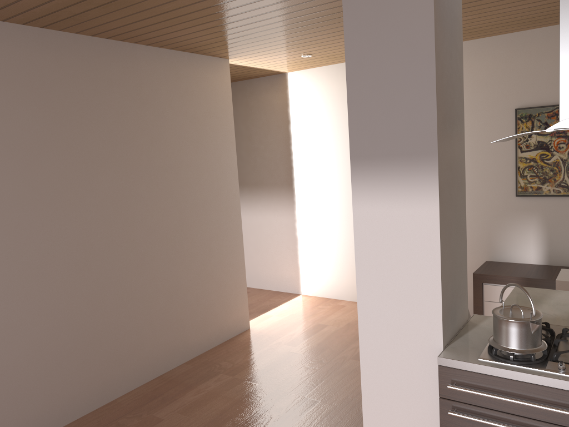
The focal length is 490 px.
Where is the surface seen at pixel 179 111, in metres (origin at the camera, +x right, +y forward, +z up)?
(-0.90, 4.25, 0.88)

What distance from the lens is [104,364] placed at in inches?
145

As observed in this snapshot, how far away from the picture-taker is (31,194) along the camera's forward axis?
3.21 metres

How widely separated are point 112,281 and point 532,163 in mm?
3739

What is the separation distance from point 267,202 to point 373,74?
421 centimetres

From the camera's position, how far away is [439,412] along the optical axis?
2.17 meters

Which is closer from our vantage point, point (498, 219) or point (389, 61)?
point (389, 61)

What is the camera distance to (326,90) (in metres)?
5.55

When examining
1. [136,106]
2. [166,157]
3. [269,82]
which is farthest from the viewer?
[269,82]

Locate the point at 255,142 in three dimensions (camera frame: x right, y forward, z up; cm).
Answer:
(-37, 623, 90)

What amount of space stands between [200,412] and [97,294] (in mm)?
1136

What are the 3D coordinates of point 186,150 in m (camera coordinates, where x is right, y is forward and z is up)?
(-0.86, 4.32, 0.55)

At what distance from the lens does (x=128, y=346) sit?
12.7 feet

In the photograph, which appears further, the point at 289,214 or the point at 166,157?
the point at 289,214

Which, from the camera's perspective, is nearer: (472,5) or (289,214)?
(472,5)

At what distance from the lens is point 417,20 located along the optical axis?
198cm

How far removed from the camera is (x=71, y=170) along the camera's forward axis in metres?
3.44

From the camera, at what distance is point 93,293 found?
3594 mm

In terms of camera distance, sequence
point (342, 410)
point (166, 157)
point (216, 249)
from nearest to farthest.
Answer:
point (342, 410), point (166, 157), point (216, 249)

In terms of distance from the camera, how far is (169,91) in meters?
4.15

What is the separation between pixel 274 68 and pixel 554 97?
9.10ft

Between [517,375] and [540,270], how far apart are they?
9.17ft

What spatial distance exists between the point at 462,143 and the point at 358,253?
706 millimetres
